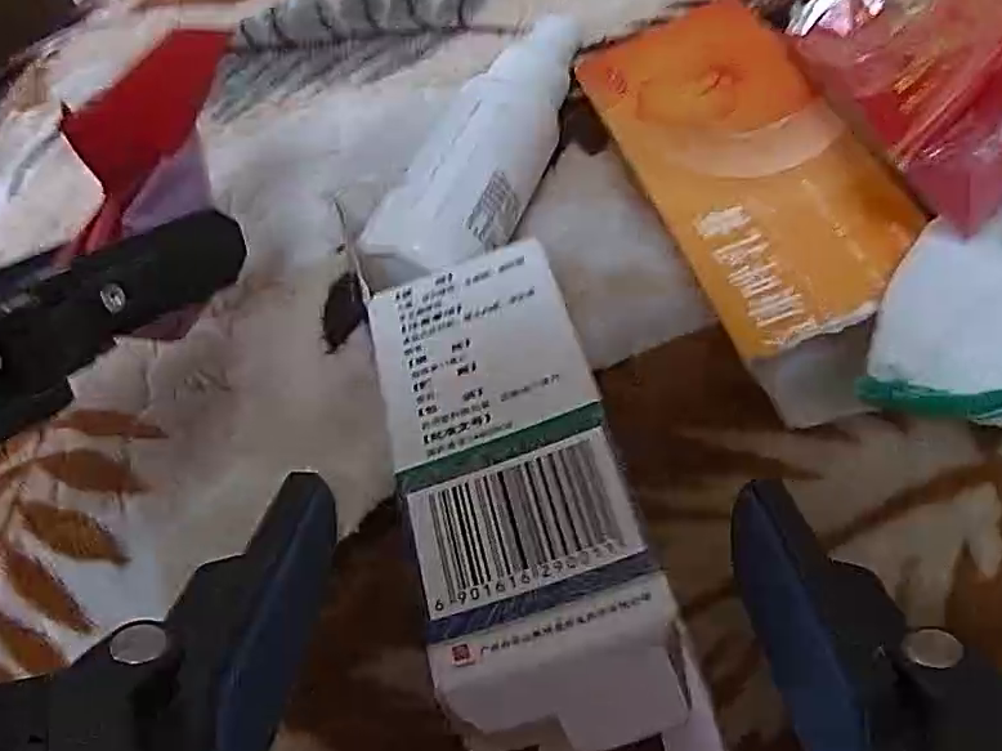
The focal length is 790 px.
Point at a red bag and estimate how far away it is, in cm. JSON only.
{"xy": [147, 112], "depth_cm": 15.2}
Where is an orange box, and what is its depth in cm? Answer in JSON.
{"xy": [752, 177], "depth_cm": 15.4}
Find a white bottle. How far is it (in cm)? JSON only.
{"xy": [482, 151], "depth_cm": 18.0}
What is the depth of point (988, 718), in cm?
6.0
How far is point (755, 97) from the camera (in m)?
0.166
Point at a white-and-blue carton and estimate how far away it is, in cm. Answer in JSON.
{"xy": [508, 421], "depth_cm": 11.5}
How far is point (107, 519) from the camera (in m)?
0.177
